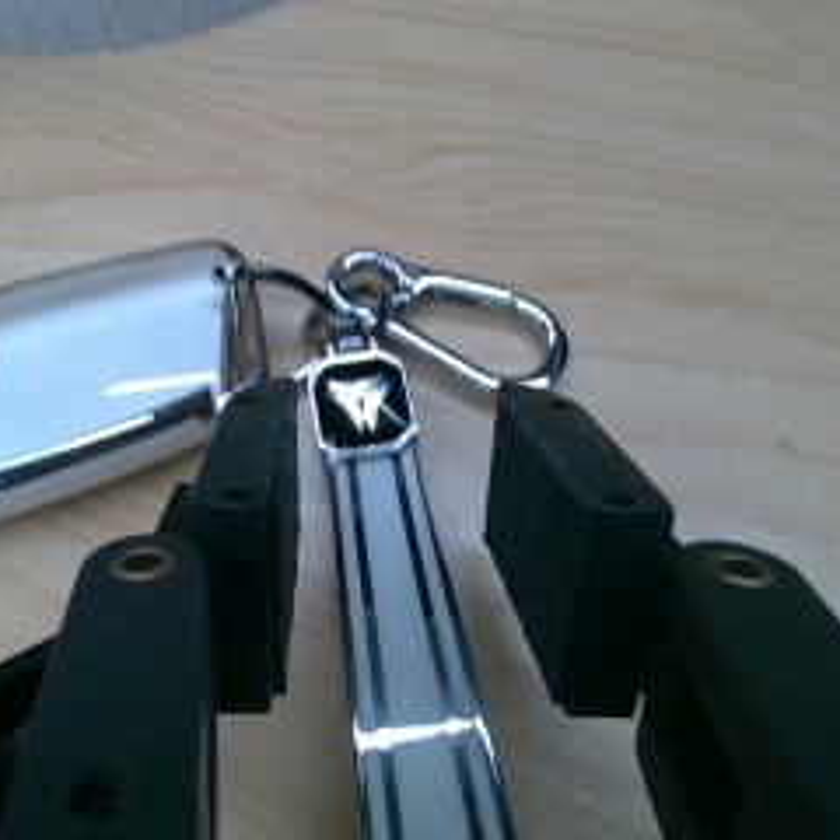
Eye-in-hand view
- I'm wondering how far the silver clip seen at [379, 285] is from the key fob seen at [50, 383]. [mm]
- It comes to 62 millimetres.
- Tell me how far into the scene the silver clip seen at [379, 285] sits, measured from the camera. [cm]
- The depth is 14.6 centimetres.
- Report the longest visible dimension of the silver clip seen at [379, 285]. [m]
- close to 0.047 metres
